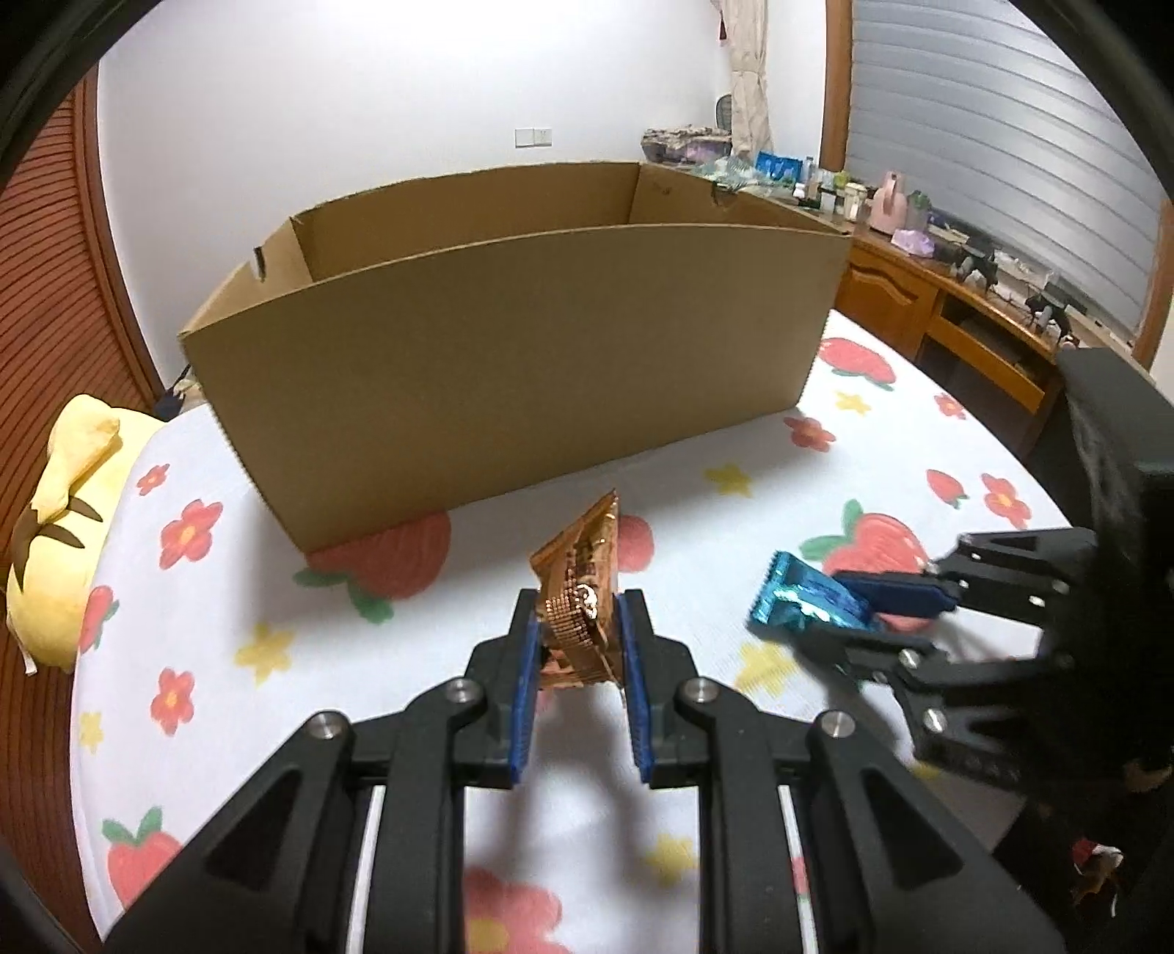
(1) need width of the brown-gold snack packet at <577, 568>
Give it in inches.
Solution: Somewhere near 0.8 inches.
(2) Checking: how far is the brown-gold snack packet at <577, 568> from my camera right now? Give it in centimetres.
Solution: Maybe 12.1 centimetres.
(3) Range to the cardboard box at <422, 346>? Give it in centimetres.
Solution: Maybe 14.4 centimetres.
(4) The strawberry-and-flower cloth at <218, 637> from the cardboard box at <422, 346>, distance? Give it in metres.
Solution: The distance is about 0.167 metres.
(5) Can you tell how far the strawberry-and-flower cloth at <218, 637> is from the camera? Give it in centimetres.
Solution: The strawberry-and-flower cloth at <218, 637> sits about 15.2 centimetres away.
